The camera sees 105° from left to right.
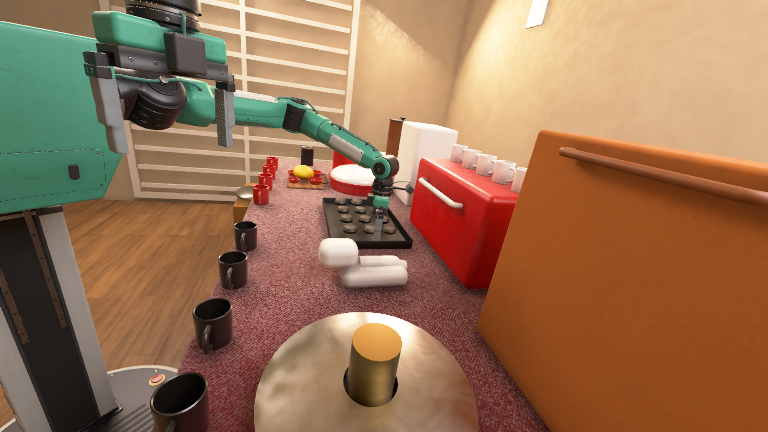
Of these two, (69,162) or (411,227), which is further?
(411,227)

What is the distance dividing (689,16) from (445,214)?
1492 millimetres

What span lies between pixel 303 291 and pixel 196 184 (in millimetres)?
2905

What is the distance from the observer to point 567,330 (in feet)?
1.801

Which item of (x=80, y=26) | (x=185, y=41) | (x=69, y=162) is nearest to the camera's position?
(x=185, y=41)

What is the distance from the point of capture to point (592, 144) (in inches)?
20.18

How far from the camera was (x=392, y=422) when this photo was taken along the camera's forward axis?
47.1cm

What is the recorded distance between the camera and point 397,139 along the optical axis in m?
2.130

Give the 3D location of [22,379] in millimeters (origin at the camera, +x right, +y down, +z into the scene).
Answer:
(-891, 403, 726)

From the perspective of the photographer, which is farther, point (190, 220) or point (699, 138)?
point (190, 220)

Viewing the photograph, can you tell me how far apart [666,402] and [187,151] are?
11.657 ft

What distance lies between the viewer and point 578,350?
0.527m

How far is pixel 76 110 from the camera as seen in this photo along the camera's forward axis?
0.521 m

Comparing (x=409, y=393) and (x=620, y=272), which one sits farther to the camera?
(x=409, y=393)

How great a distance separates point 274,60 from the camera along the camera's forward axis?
281.3 centimetres

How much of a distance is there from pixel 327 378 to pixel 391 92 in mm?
3212

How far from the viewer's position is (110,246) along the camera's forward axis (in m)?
2.240

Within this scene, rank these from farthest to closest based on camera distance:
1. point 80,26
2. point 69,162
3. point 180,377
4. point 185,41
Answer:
point 80,26, point 69,162, point 180,377, point 185,41

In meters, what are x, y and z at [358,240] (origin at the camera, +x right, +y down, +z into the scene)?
(-0.100, 0.096, 1.155)

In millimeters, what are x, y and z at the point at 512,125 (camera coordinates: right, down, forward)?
(1068, -752, 2447)

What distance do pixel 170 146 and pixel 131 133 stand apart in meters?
0.310

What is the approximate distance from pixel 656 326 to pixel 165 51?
700mm

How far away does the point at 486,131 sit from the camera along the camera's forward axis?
2.783 m
